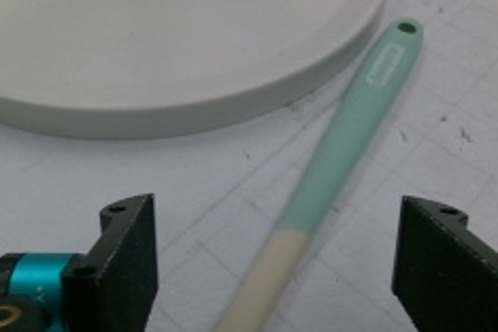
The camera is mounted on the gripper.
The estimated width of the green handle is 14 mm.
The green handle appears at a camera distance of 163 mm.
